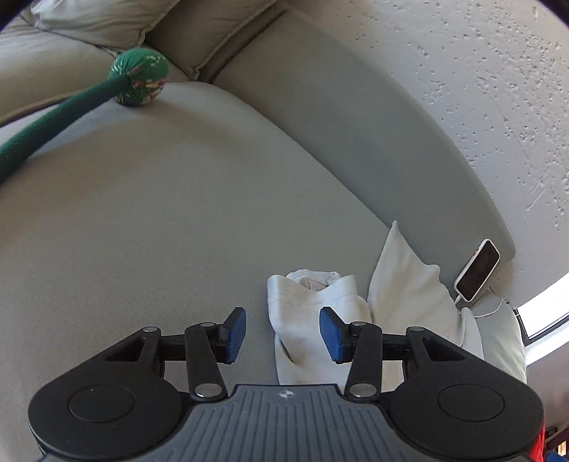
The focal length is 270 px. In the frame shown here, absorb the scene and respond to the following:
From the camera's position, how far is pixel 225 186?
0.27 m

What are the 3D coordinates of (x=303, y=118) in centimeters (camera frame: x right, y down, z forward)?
(3.3, -27.6, 50.6)

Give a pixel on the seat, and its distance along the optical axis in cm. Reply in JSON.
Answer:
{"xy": [178, 213], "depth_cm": 20.7}

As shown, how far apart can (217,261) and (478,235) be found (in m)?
0.63

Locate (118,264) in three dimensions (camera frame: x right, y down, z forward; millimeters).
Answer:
(-106, 10, 142)

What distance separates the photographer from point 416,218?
1.781 ft

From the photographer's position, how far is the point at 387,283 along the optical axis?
37.6 centimetres

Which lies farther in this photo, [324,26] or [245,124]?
[324,26]

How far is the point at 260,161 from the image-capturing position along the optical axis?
0.35 metres

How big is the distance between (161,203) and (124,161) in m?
0.06

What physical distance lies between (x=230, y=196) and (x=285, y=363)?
6.89 inches

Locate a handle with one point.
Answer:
(65, 117)

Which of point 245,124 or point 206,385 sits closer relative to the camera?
point 206,385

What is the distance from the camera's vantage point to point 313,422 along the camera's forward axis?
0.05m

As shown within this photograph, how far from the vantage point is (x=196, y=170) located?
256 millimetres

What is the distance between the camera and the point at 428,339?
8.4 cm

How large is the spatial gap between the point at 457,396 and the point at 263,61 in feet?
2.07

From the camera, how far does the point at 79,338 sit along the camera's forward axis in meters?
0.10

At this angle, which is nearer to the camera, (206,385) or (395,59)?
(206,385)
